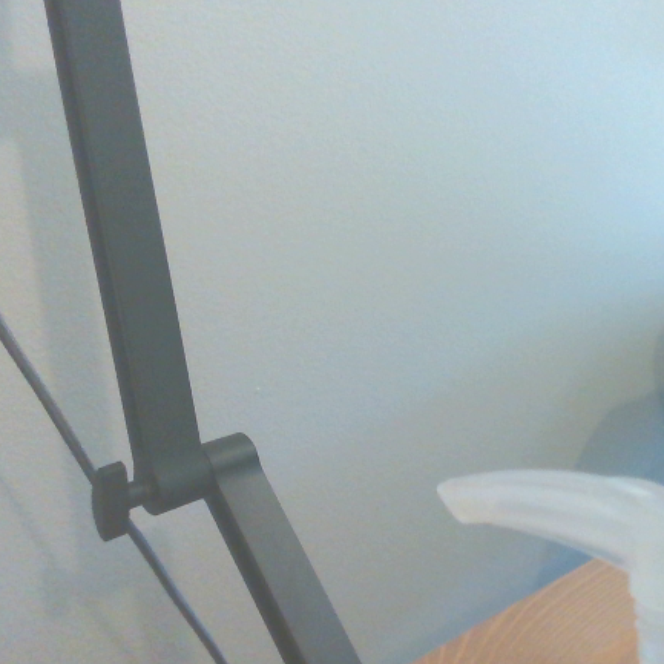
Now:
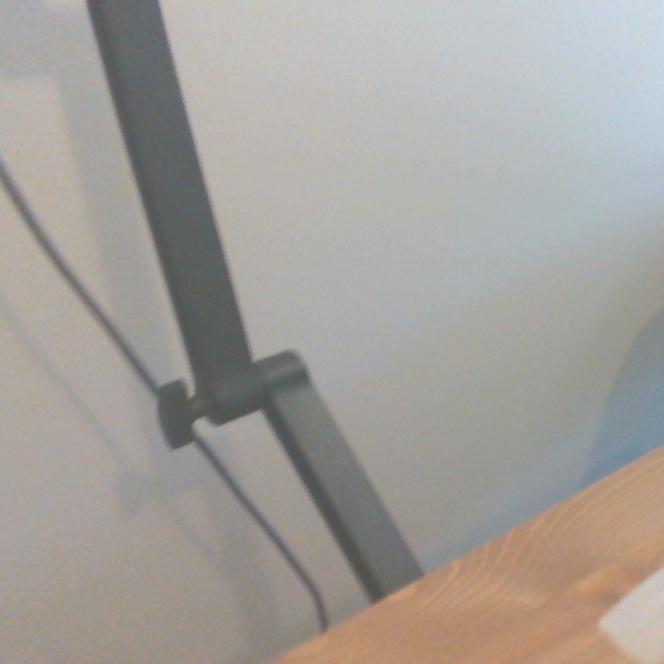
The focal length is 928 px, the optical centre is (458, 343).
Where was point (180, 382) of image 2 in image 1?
[119, 466]
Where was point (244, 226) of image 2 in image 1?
[197, 306]
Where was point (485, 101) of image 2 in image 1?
[446, 190]
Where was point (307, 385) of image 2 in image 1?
[256, 471]
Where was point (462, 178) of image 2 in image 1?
[422, 265]
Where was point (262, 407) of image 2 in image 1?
[206, 494]
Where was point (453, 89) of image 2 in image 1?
[415, 177]
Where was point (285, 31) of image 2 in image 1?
[248, 114]
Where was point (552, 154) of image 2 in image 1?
[512, 244]
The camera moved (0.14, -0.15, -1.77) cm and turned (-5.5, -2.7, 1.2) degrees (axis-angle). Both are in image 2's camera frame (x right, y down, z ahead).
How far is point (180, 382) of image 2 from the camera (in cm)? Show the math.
Same point in image 1: (119, 466)
Lens distortion: small
Corrected for the turn = (119, 466) rotated by (5.5, 2.7, -1.2) degrees = (172, 381)
Parallax in x = 172 - 180 = -8 px, too small to triangulate
Depth: about 55.2 cm
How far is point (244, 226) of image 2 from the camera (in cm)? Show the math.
Same point in image 1: (197, 306)
Lens distortion: small
Corrected for the turn = (197, 306) rotated by (5.5, 2.7, -1.2) degrees = (240, 222)
Parallax in x = 240 - 244 = -4 px, too small to triangulate
Depth: about 85.4 cm
